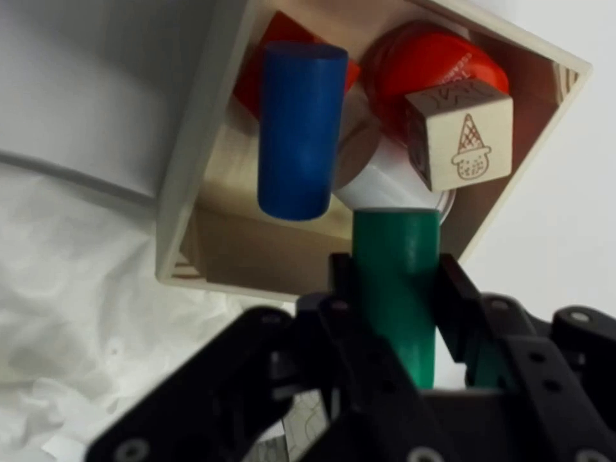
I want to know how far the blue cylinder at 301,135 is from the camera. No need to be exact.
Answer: about 16 cm
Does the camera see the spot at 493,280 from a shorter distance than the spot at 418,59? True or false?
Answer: false
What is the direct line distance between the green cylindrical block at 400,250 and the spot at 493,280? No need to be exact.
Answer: about 21 cm
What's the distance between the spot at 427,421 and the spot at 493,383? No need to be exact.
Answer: about 4 cm
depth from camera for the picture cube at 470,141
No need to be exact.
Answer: about 17 cm
